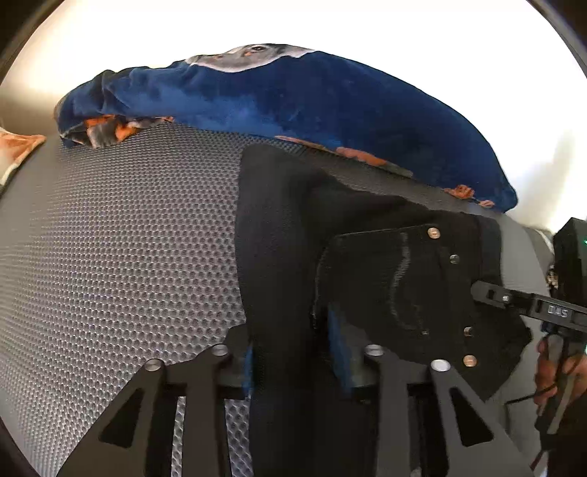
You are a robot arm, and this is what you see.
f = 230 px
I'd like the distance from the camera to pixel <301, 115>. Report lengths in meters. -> Its depth is about 0.185 meters.
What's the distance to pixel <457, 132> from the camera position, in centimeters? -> It's roughly 20.9 centimeters from the lens.
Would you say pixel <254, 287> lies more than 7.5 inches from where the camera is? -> No.
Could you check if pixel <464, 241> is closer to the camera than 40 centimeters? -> Yes.
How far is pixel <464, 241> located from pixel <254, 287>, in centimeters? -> Close to 17.9 centimeters.
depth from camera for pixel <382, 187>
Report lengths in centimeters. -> It's 23.6 centimeters away.
